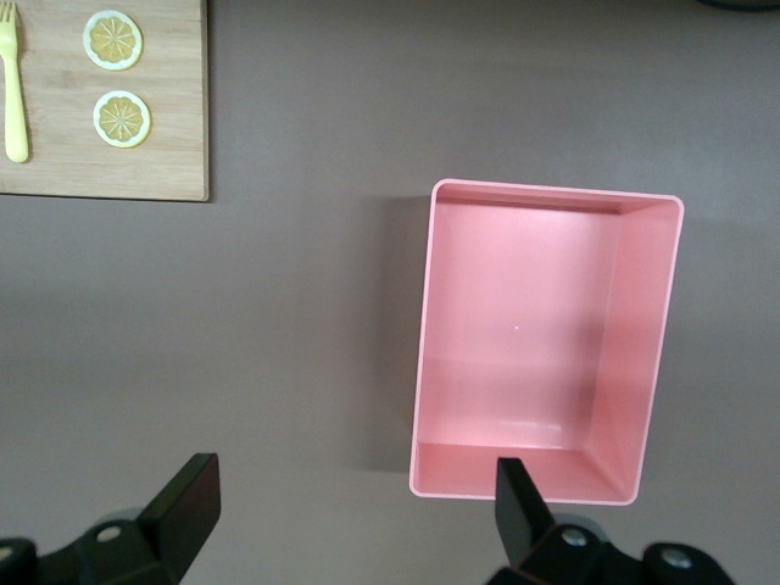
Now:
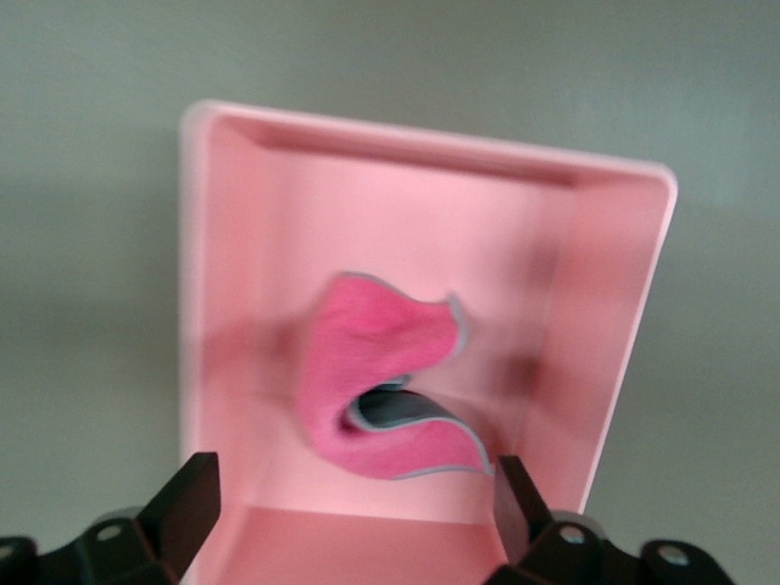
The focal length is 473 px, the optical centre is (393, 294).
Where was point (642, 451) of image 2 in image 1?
[686, 390]
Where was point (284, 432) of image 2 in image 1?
[442, 386]
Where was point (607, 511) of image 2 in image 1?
[666, 437]
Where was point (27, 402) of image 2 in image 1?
[277, 373]
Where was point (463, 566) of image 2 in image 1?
[572, 470]
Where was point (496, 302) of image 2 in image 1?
[577, 289]
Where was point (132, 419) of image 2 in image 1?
[342, 382]
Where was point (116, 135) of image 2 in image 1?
[346, 201]
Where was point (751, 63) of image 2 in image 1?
[718, 134]
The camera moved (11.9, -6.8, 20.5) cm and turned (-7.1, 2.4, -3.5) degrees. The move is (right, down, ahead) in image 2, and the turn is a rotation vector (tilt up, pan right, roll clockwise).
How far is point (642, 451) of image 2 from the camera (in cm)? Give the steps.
Same point in image 1: (686, 390)
Lens distortion: small
With the camera's turn undone = (686, 390) rotated by (7.1, -2.4, 3.5) degrees = (650, 345)
Parallax in y = 345 − 451 = -106 px
Pixels from centre = 345 − 294 = 51 px
Depth = (focal length × move down − pixels from centre × move ahead) / parallax = (473 × (-6.8) − 51 × 20.5) / (-106) = (-3216.4 − 1045.5) / (-106) = -4261.9 / (-106) = 40.2 cm
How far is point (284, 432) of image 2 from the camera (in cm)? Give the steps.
Same point in image 1: (442, 386)
Lens distortion: small
With the camera's turn undone = (442, 386) rotated by (7.1, -2.4, 3.5) degrees = (418, 328)
Parallax in x = 418 − 284 = 134 px
Pixels from centre = 418 − 393 = 25 px
Depth = (focal length × move right − pixels from centre × move ahead) / parallax = (473 × 11.9 − 25 × 20.5) / 134 = (5628.7 − 512.5) / 134 = 5116.2 / 134 = 38.2 cm
